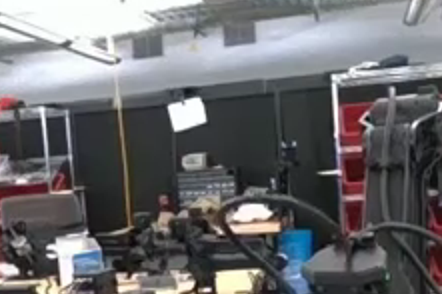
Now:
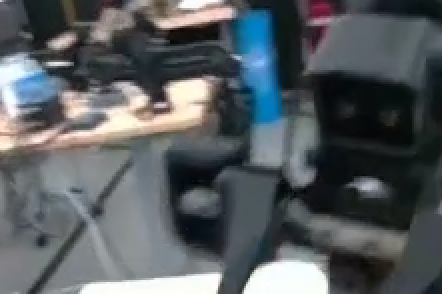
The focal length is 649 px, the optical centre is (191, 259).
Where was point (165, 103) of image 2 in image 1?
[210, 288]
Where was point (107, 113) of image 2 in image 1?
[155, 291]
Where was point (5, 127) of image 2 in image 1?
[58, 292]
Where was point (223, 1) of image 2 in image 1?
[270, 217]
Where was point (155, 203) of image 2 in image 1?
out of view
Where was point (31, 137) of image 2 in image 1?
out of view
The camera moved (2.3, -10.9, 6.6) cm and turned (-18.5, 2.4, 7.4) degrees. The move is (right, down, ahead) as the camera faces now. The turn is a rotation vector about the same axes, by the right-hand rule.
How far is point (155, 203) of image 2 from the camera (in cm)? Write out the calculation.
In image 1: out of view, so can't triangulate
Depth by eye ≈ 262.8 cm
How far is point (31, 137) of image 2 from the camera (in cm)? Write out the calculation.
In image 1: out of view, so can't triangulate
Depth by eye ≈ 205.9 cm
